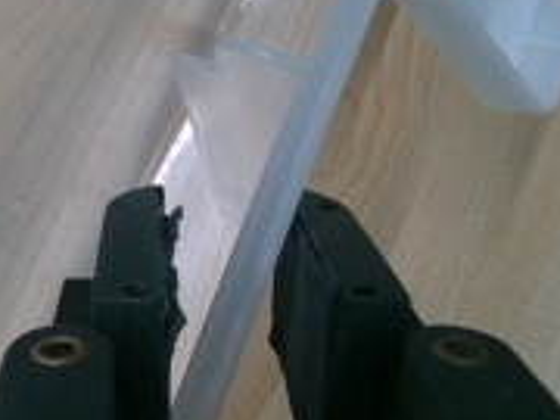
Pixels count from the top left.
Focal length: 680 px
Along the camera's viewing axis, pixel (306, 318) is 0.09m out.
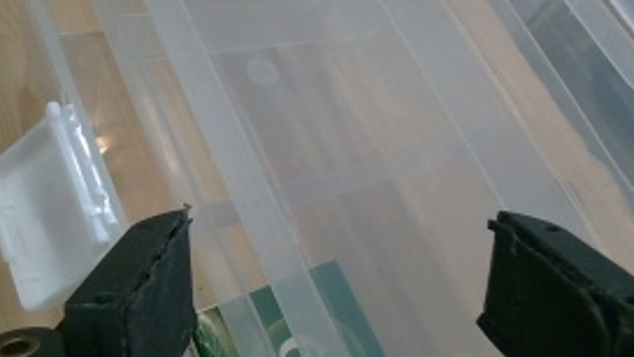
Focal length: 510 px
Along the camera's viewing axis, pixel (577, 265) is 0.08m out.
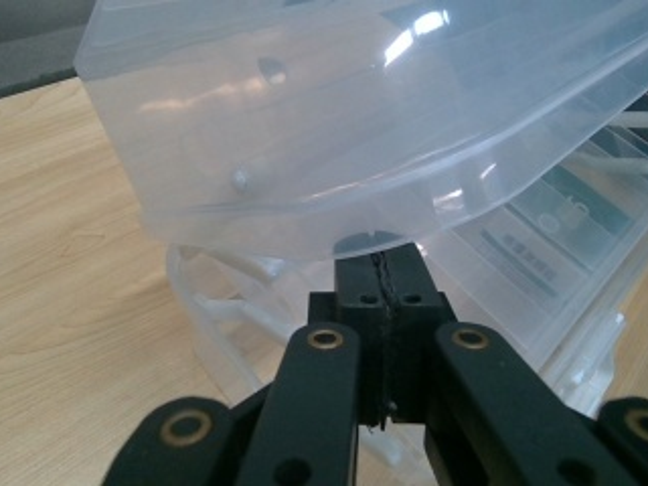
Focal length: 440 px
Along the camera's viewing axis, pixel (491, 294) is 0.34m out.
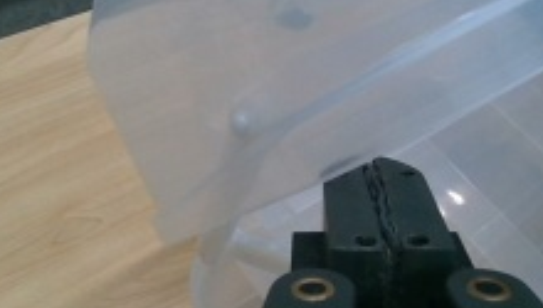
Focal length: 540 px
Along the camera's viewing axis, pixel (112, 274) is 0.33m out.
